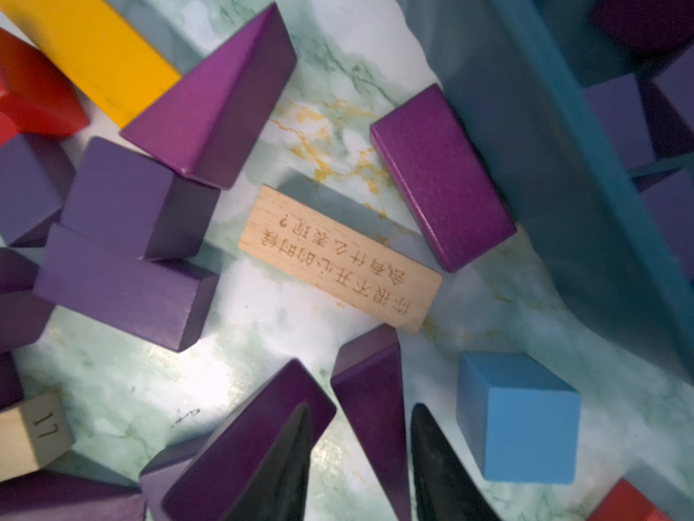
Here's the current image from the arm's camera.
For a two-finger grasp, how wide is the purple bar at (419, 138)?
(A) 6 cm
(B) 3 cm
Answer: (B)
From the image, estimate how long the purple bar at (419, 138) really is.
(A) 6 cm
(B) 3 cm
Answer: (A)
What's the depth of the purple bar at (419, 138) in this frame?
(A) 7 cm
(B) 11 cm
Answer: (B)
